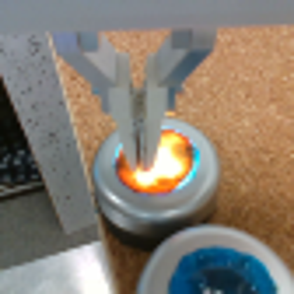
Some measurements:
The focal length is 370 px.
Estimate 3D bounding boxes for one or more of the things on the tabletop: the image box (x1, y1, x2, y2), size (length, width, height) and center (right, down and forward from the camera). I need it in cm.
- silver metal tin: [94, 119, 220, 238], [6.5, 5.7, 3.9], [0.6, 2.3, 20.0] cm

